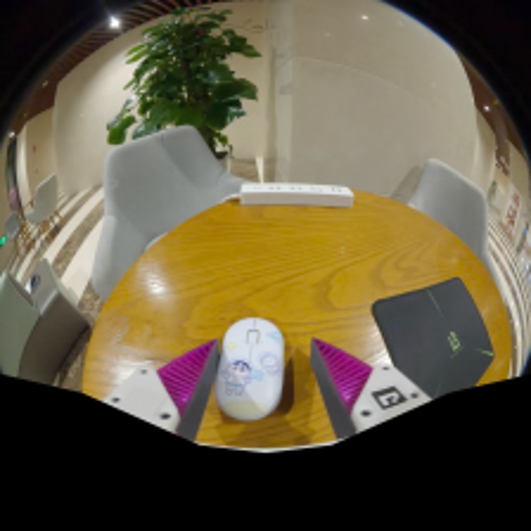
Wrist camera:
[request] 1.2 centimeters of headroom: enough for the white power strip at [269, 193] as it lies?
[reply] No
